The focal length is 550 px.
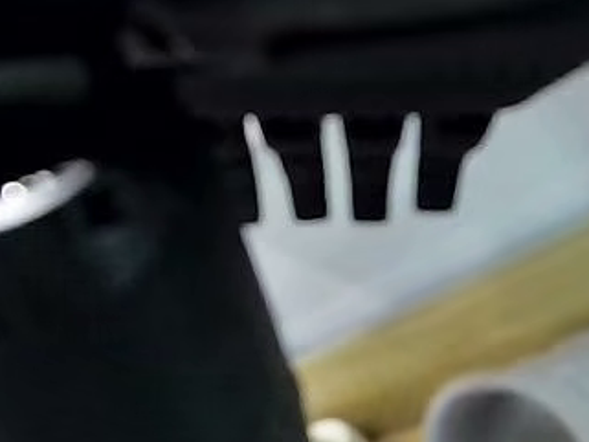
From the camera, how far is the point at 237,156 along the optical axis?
0.112 metres

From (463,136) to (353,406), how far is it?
34.5cm

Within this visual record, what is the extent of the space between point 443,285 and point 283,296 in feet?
0.475

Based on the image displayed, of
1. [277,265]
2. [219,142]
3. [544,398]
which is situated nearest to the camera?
[219,142]

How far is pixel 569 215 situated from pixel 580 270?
3.8 centimetres

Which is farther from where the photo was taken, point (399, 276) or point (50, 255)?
point (399, 276)

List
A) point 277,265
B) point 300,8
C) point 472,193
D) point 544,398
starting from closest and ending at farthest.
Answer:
1. point 300,8
2. point 544,398
3. point 472,193
4. point 277,265

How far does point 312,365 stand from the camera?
421 millimetres

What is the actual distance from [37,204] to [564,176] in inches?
11.95

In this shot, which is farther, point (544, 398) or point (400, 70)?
point (544, 398)

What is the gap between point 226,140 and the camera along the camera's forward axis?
0.311 ft

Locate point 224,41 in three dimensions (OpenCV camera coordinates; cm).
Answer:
(-0.7, -1.8, 5.5)

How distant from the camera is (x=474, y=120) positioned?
9.7 centimetres

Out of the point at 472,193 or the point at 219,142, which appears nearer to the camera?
the point at 219,142

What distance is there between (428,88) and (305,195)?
2.66 inches

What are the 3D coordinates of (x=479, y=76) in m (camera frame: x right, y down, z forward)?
(0.021, -0.016, 0.059)

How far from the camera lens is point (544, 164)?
30.1 centimetres

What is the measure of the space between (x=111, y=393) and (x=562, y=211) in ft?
0.990

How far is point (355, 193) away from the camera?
4.82 inches

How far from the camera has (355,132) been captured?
0.101m

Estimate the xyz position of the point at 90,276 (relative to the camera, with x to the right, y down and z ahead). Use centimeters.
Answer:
(-1.9, 0.5, 5.5)

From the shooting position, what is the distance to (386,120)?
0.096 m

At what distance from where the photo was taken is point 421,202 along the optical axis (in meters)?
0.126
